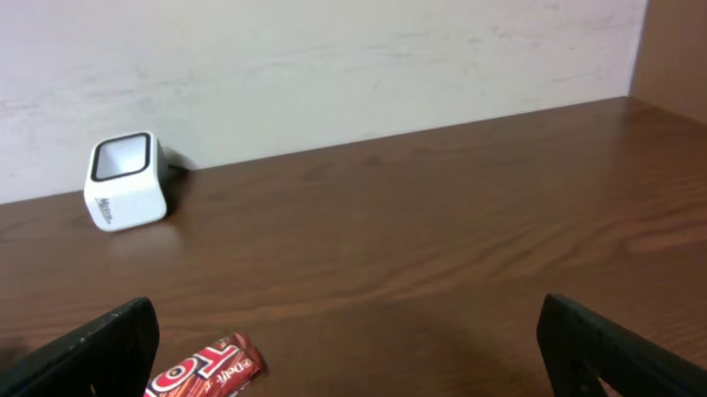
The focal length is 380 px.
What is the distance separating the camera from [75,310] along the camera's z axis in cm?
35.2

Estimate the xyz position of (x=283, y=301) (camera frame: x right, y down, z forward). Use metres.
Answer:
(-0.061, 0.090, 0.331)

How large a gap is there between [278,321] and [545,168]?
36.6 cm

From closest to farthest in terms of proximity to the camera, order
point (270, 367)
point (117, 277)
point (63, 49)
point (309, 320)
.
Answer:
1. point (270, 367)
2. point (309, 320)
3. point (117, 277)
4. point (63, 49)

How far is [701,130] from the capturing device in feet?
1.673

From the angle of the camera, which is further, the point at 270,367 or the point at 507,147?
the point at 507,147

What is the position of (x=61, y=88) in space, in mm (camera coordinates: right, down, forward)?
(-404, -153, 505)

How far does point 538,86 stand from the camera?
605 millimetres

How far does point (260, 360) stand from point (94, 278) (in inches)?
9.39

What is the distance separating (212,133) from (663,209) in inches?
22.16

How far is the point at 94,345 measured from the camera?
2.82 inches

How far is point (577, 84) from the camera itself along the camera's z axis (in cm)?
61.3

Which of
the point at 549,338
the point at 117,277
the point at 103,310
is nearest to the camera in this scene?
the point at 549,338

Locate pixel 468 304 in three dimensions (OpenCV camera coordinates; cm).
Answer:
(9.2, 8.5, 30.8)

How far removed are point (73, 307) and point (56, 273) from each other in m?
0.080

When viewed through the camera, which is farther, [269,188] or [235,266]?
[269,188]

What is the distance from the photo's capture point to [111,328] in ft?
0.255

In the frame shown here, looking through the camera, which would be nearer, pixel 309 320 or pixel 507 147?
pixel 309 320

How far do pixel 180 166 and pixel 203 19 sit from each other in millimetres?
223

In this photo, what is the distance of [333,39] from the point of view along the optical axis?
52.4 centimetres

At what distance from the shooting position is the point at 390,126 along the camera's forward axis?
60.3 centimetres

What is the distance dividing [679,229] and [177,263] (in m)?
0.490

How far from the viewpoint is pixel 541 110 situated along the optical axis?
62.9cm
